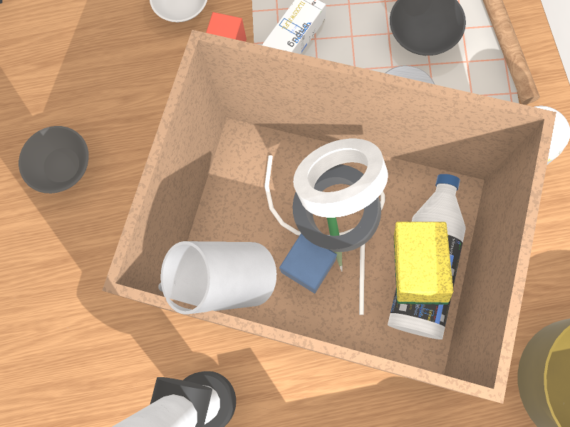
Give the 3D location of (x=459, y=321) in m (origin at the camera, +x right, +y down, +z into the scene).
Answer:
(0.224, 0.138, 0.741)

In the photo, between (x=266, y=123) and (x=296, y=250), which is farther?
(x=266, y=123)

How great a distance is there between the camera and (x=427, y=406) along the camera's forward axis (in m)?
0.748

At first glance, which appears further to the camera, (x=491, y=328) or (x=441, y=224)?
(x=441, y=224)

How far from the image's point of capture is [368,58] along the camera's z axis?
34.11 inches

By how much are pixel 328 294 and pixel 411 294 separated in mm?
152

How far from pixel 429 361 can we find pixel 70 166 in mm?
573

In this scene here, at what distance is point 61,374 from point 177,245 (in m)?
0.343

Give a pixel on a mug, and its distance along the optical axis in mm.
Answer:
[227, 275], 556 mm

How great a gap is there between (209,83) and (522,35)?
0.481 metres

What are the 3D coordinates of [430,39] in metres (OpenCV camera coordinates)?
(0.217, -0.260, 0.864)

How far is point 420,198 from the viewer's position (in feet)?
2.653

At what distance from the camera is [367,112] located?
2.300 ft

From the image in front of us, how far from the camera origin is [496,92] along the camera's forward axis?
844 millimetres

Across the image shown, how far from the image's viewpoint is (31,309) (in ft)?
2.630

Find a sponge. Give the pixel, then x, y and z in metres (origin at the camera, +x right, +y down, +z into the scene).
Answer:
(422, 262), at (0.159, 0.057, 0.669)

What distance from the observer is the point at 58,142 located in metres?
0.849

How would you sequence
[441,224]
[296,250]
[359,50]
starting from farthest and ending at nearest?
1. [359,50]
2. [296,250]
3. [441,224]

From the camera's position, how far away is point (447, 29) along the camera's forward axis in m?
0.863
